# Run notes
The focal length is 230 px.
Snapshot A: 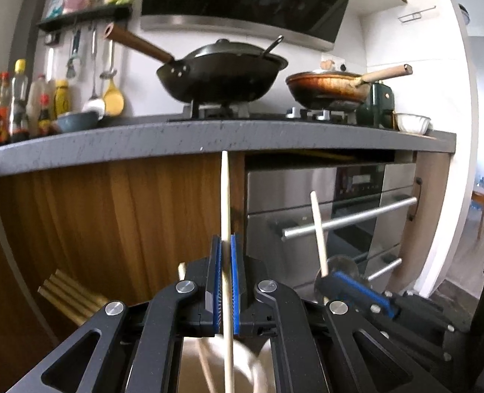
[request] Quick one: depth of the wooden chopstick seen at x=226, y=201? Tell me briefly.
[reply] Looks like 5.6in.
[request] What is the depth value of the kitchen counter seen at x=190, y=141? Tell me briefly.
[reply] 11.9in or so.
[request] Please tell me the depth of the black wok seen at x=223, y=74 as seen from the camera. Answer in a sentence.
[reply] It's 18.9in away.
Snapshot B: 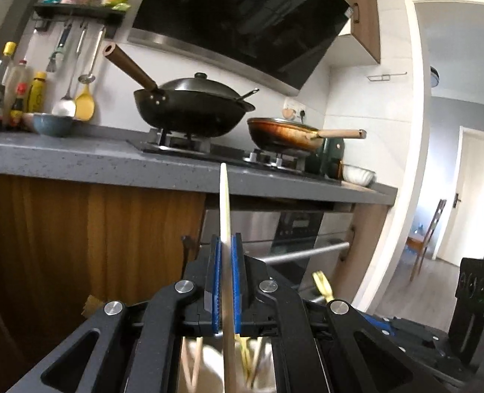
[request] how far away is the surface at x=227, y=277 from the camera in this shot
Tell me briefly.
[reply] Somewhere near 4.6in.
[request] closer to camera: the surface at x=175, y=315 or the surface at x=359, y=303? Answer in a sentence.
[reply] I'd say the surface at x=175, y=315.
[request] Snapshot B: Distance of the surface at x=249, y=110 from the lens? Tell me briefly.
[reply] Approximately 25.6in.
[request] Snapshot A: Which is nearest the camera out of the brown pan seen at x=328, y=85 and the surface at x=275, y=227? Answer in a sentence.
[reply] The surface at x=275, y=227 is nearer the lens.
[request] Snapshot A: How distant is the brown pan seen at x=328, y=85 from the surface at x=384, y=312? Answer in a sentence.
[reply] That's roughly 26.3in.
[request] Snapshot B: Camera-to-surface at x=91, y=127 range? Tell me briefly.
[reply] About 26.8in from the camera.
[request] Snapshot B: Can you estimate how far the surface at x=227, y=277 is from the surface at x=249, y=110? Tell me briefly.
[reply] Roughly 24.2in in a straight line.
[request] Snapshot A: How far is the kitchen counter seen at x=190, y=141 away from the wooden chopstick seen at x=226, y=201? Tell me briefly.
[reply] About 7.4in, straight-line.
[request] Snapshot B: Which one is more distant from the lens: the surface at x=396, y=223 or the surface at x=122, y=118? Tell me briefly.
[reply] The surface at x=396, y=223, by depth.
